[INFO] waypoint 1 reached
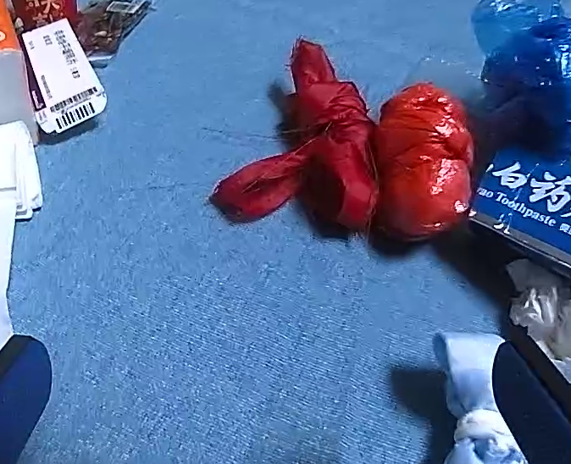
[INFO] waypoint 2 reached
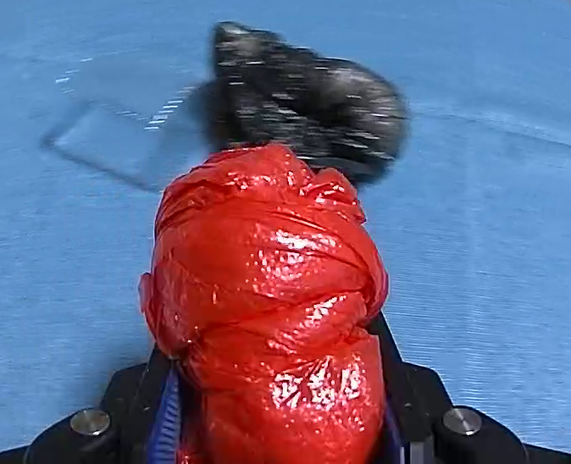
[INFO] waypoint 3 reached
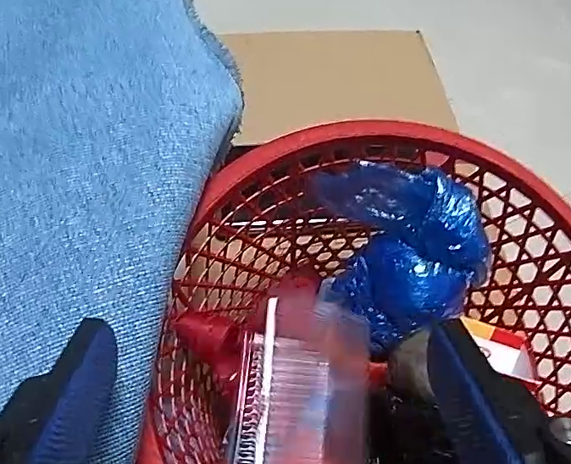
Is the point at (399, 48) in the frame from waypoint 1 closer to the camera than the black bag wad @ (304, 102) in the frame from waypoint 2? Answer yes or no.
No
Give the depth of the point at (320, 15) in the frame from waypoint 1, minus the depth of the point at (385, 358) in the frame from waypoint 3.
5.5 inches
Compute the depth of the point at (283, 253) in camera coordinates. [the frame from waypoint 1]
9.7 inches
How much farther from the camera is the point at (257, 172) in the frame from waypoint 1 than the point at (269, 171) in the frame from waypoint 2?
5.7 inches
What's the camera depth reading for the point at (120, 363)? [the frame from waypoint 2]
8.1 inches
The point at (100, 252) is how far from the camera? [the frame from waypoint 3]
6.4 inches
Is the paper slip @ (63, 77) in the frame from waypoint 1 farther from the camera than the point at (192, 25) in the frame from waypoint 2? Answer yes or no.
No
